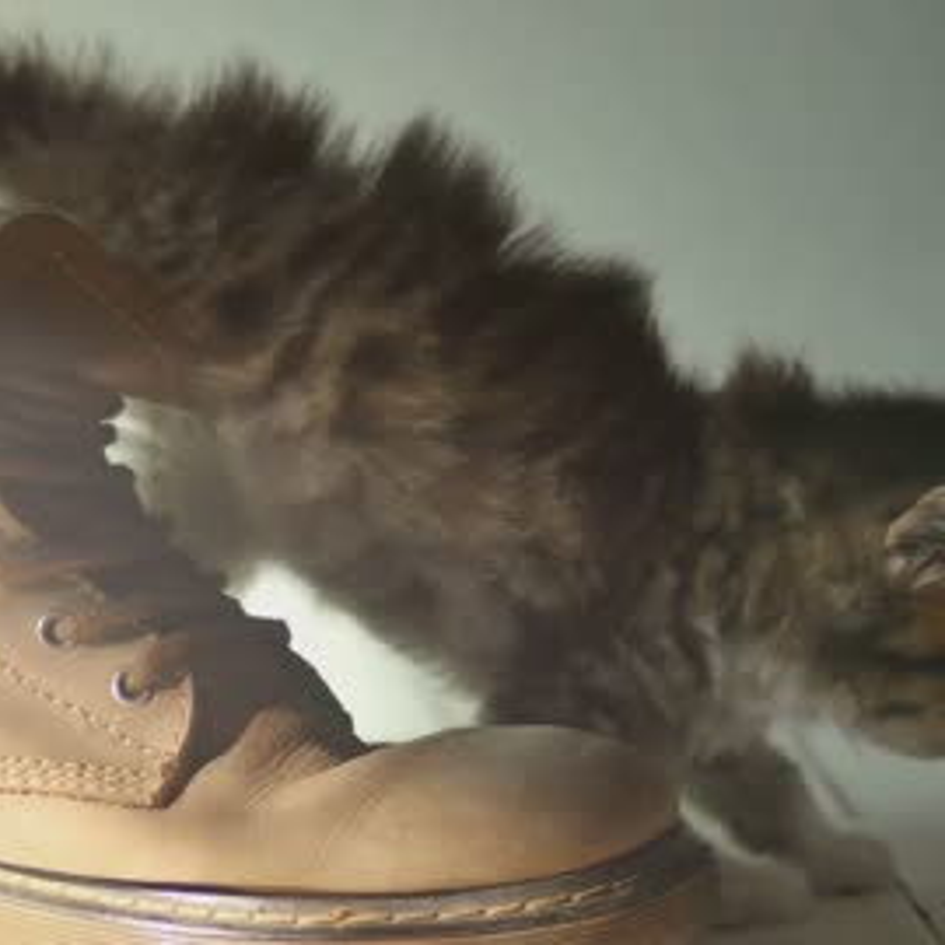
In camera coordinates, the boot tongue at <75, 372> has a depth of 71.0 cm.
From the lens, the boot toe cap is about 64.1 cm away.
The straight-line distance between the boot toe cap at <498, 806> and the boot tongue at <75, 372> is 14.8 cm.
